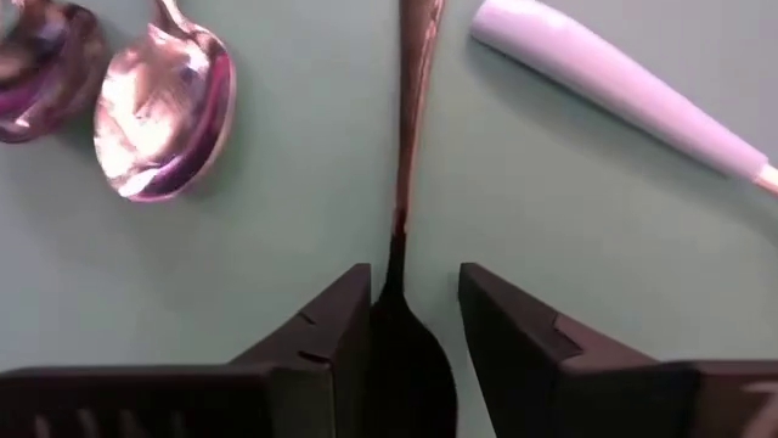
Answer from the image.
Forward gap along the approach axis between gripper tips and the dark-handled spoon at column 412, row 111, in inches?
Around 1.0 in forward.
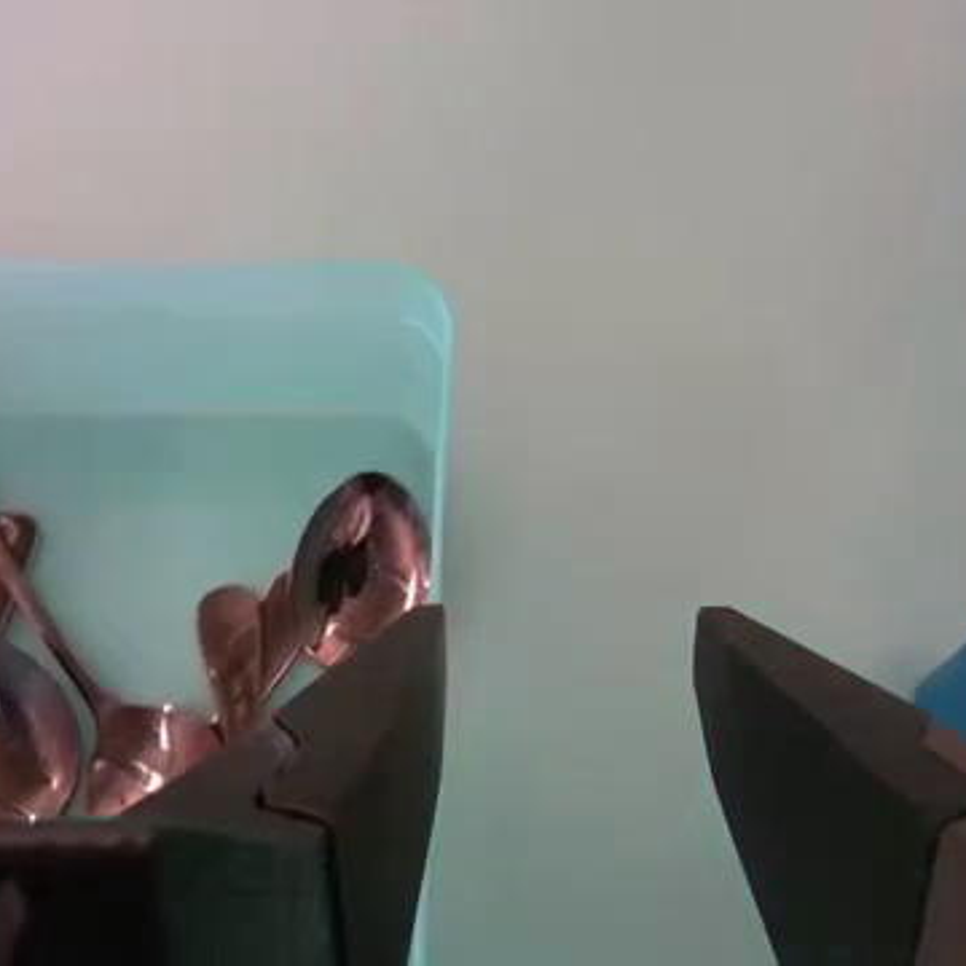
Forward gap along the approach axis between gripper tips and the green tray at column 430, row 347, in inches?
Around 5.5 in forward.
